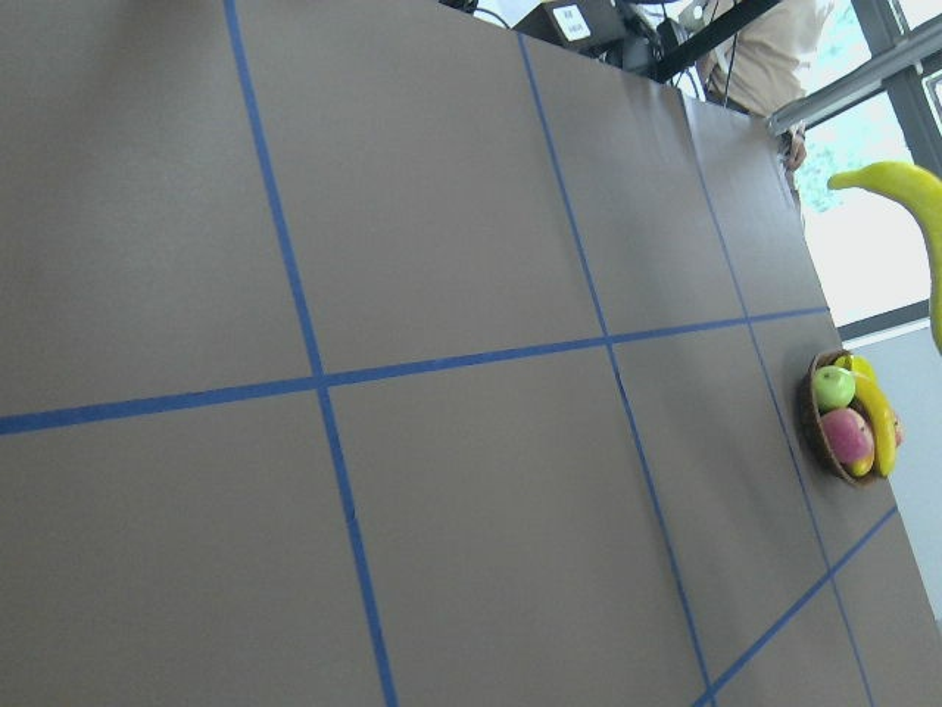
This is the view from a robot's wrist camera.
Question: Work out how far the banana at x=888, y=427 is from the camera's viewpoint. Use centimeters.
Answer: 100.9cm, roughly.

Question: Estimate the green apple at x=832, y=382's real width, not how big it looks in the image. Use centimeters.
Answer: Best guess: 5.6cm.

